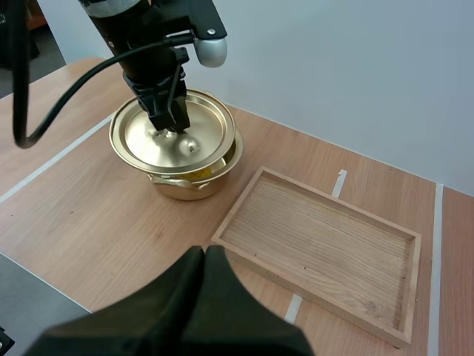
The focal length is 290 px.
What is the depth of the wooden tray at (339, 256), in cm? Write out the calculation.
True size ≈ 25.9 cm
Edge pixels: (237, 200), (414, 294)
Size in pixels = √((414 − 237)² + (294 − 200)²) = 200 px
Distance = focal length × true size ÷ size in pixels = 290 × 25.9 ÷ 200 = 37.6 cm
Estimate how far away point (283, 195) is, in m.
0.46
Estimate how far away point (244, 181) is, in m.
0.48
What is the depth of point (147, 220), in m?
0.42
